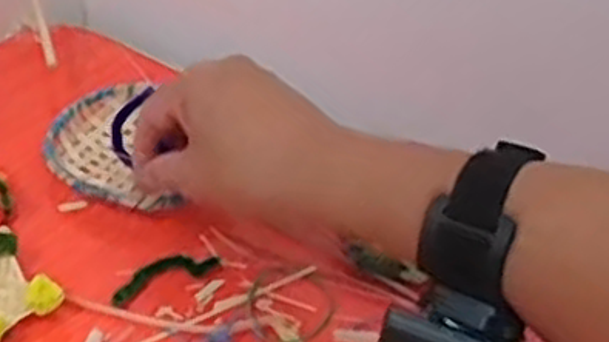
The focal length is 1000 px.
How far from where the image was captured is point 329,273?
0.534 meters

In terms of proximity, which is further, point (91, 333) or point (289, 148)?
point (91, 333)

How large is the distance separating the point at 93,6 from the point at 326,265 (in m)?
0.317

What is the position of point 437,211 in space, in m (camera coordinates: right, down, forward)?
(0.053, 0.016, 0.414)

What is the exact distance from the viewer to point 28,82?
65.7cm

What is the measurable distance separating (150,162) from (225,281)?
0.242 ft

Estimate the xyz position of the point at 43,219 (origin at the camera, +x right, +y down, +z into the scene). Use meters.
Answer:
(-0.149, 0.028, 0.561)

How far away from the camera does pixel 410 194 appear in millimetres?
421

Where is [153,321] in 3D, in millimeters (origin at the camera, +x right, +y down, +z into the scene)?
(-76, 75, 502)

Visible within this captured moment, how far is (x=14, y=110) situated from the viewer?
2.108 ft

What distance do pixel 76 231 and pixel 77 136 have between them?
7.1 cm

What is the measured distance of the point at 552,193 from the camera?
1.300 ft

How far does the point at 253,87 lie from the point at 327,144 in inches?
1.79

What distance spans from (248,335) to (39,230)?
5.55 inches

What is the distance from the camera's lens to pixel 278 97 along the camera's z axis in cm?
45.6

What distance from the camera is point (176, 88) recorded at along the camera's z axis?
47.8cm

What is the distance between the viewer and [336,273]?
532 mm

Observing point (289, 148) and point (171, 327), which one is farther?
point (171, 327)

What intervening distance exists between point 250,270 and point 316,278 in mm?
35

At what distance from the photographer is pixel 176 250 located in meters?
0.549
